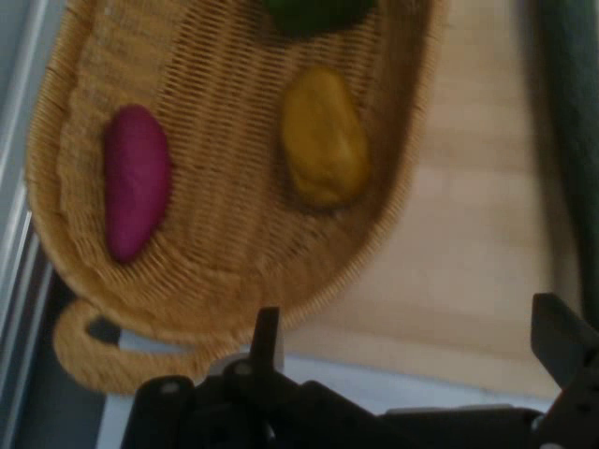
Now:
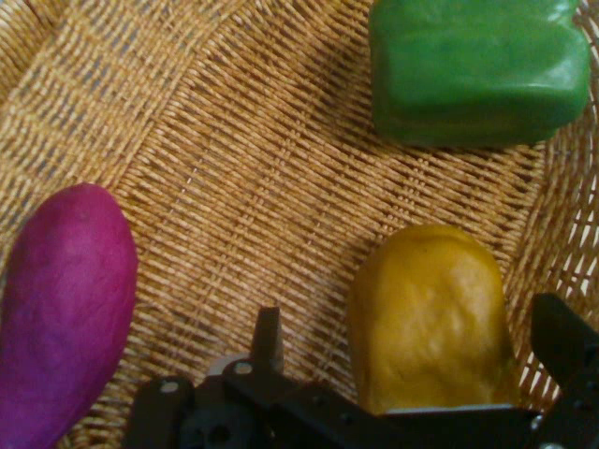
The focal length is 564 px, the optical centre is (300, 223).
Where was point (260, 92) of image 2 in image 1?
[215, 32]
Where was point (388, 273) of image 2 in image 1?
[286, 97]
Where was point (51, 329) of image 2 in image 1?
[127, 170]
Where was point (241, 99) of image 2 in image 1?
[205, 40]
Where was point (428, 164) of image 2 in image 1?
[320, 43]
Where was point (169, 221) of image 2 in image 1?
[182, 119]
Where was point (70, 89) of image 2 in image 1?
[110, 59]
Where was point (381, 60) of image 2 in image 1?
out of view
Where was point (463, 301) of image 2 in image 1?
[321, 96]
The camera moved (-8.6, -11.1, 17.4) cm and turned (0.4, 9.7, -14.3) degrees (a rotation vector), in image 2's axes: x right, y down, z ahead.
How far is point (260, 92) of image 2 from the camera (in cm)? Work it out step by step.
Same point in image 1: (215, 32)
Lens distortion: small
With the camera's turn undone = (215, 32) rotated by (-0.4, -9.7, 14.3) degrees = (167, 2)
Parallax in x = 167 − 260 = -93 px
Pixels from centre = 167 − 300 = -133 px
Depth = (focal length × move right − pixels from centre × move ahead) ÷ parallax = (564 × (-8.6) − (-133) × 17.4) ÷ (-93) = (-4850.4 − (-2314.2)) ÷ (-93) = -2536.2 ÷ (-93) = 27.3 cm
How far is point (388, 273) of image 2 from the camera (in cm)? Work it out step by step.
Same point in image 1: (286, 97)
Lens distortion: small
With the camera's turn undone = (286, 97) rotated by (-0.4, -9.7, 14.3) degrees = (222, 88)
Parallax in y = 88 − 273 = -185 px
Pixels from centre = 88 − 223 = -135 px
Depth = (focal length × move down − pixels from centre × move ahead) ÷ parallax = (564 × (-11.1) − (-135) × 17.4) ÷ (-185) = (-6260.4 − (-2349)) ÷ (-185) = -3911.4 ÷ (-185) = 21.1 cm
